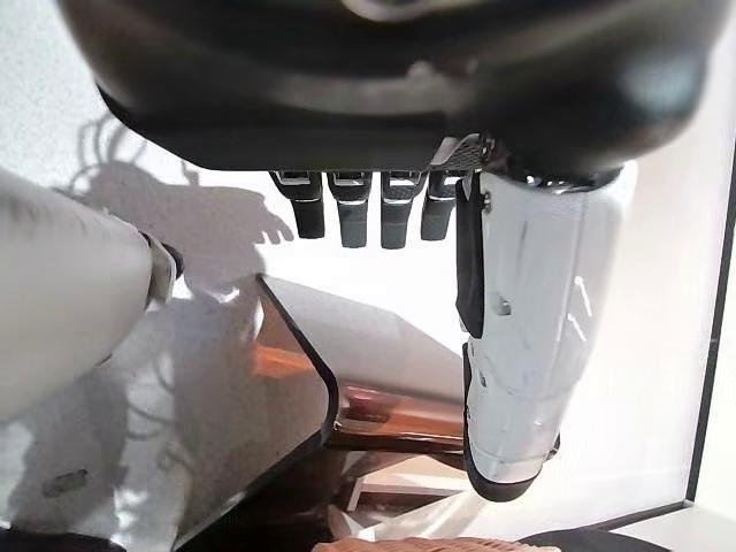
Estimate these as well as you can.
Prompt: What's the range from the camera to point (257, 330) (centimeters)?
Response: 59.3 centimeters

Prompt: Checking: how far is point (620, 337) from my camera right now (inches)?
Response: 42.5 inches

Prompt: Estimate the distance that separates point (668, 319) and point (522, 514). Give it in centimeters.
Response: 78.7 centimeters

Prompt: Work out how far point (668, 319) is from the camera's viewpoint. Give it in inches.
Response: 47.7 inches

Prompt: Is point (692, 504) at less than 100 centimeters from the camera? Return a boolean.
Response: false

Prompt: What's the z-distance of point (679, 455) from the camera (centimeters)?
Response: 130.0 centimeters

